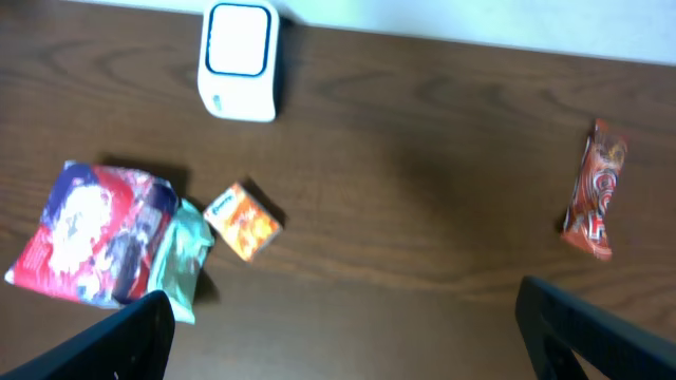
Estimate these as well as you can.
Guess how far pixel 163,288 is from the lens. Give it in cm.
33.2 cm
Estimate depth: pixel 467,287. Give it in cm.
38.2 cm
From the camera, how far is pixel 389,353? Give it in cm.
36.1 cm
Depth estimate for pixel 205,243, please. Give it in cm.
35.4 cm
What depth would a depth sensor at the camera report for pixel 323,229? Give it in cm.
40.1 cm
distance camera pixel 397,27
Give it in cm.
47.1 cm
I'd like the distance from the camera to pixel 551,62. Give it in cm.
47.5 cm
